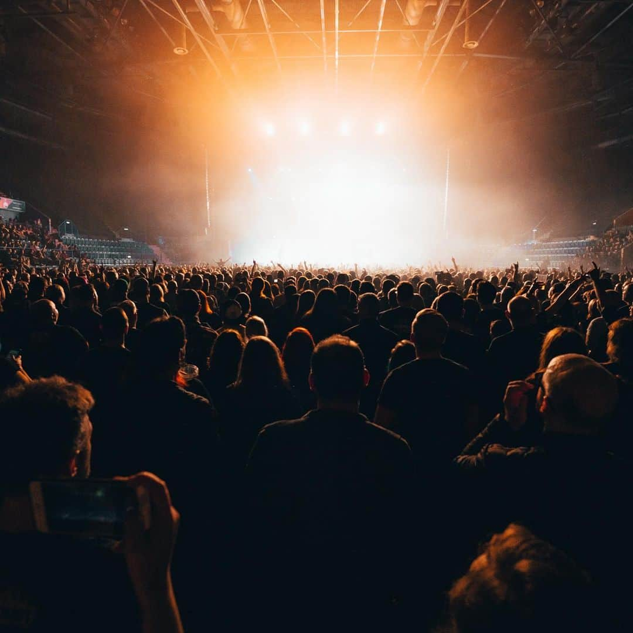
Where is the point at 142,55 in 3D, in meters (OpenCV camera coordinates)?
(-8.99, -13.50, 26.31)

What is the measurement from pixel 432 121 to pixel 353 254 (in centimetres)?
1441

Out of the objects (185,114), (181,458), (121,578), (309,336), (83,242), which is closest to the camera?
(121,578)

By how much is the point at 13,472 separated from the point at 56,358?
10.6 feet

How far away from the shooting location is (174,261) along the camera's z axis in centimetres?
4353

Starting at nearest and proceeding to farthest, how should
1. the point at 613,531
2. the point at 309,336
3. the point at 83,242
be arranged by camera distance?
the point at 613,531 < the point at 309,336 < the point at 83,242

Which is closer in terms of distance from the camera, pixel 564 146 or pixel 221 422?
pixel 221 422

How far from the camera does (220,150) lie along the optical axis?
43.8 metres

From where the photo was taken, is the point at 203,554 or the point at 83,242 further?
the point at 83,242

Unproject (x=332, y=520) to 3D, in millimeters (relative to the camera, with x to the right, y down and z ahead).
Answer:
(57, 744, 1859)

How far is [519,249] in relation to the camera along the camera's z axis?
113 ft

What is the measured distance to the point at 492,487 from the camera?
189 cm

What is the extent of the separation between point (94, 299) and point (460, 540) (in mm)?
5389

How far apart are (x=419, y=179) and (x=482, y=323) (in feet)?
132

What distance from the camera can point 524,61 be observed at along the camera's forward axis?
27.9 m

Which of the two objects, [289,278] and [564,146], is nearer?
[289,278]

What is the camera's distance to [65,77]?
30203 millimetres

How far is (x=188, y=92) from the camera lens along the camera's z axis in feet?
114

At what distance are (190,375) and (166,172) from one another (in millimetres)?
43658

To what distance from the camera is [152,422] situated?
2.48 m

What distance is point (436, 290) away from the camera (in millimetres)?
9234

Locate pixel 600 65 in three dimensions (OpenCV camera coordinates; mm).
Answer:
(14241, -12566, 25516)

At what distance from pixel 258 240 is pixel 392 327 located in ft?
153
